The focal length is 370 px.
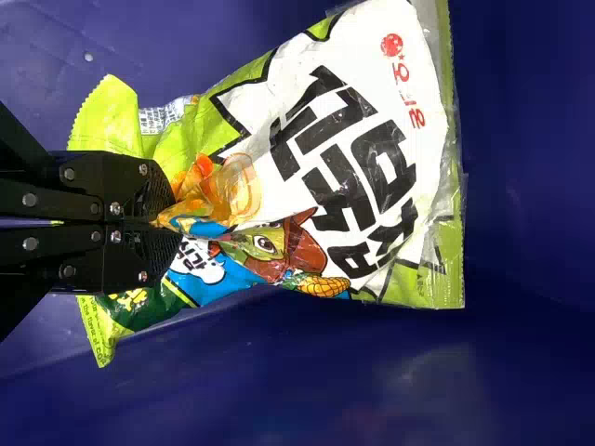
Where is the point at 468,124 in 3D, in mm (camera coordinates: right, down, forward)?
(99, -58, 218)

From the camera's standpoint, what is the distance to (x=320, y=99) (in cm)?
12.9

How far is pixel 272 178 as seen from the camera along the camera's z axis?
130 millimetres

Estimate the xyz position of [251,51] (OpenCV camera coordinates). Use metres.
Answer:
(-0.032, -0.109, 0.235)

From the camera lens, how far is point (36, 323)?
0.249m

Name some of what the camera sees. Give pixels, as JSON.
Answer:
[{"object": "snack bag", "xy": [358, 177]}]

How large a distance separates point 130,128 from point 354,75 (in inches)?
3.62

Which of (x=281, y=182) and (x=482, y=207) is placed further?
(x=482, y=207)

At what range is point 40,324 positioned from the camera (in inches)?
9.82

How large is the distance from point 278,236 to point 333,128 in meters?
0.045

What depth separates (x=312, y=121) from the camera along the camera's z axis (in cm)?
12.8

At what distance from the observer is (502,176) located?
0.206 m

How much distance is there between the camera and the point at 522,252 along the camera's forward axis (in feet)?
0.676

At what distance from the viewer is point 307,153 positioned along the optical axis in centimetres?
12.9

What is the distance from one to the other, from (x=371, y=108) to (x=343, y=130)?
0.013 metres

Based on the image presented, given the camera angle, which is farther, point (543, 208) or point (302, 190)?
point (543, 208)

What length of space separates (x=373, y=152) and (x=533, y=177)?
111 millimetres
